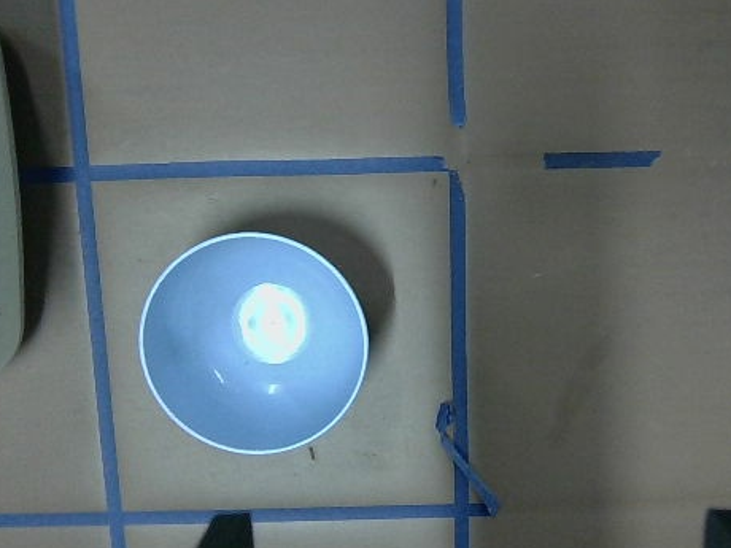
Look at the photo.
Given 20 centimetres, is pixel (267, 127) nearer the camera than that? Yes or no?
no
is pixel (347, 251) more distant from the lens than pixel (247, 540)
Yes or no?
yes
Checking: how far is pixel (507, 397) from my camera right now?
Roughly 49.2 centimetres from the viewpoint.
